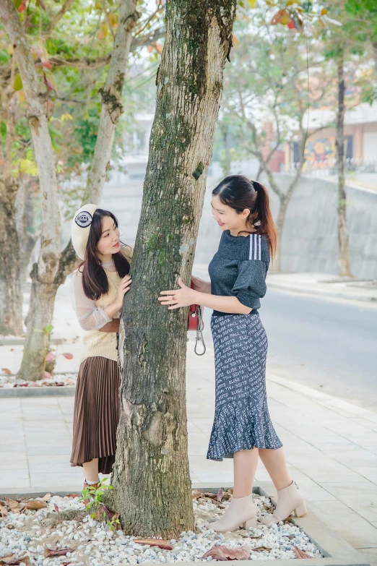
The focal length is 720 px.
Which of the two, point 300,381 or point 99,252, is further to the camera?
point 300,381

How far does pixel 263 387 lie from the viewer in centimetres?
371

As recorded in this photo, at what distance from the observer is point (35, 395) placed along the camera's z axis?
25.0ft

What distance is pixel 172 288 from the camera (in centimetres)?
337

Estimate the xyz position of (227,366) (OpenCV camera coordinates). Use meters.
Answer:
(0.19, 0.41, 3.58)

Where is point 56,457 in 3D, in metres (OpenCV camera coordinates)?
(-0.98, 1.30, 5.38)

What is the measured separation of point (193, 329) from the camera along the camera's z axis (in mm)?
3482

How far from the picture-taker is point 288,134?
30.3 metres

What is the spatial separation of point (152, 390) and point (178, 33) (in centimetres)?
165

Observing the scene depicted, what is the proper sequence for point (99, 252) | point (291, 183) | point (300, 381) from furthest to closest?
point (291, 183)
point (300, 381)
point (99, 252)

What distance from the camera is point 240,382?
357 cm

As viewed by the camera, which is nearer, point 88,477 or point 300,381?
point 88,477

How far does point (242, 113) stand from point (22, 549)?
24.9 metres

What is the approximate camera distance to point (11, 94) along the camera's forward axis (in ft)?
30.3

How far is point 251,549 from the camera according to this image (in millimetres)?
3320

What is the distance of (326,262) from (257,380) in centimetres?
2538

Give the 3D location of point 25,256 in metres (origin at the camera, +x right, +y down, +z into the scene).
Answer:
(-4.56, -0.75, 20.20)

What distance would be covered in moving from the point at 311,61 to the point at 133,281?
21.9 meters

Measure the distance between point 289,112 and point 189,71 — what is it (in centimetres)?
2395

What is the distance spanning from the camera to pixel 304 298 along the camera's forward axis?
63.8 ft

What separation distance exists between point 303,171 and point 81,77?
82.6 ft

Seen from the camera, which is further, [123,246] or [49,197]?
[49,197]

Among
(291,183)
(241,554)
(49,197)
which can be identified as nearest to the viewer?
(241,554)
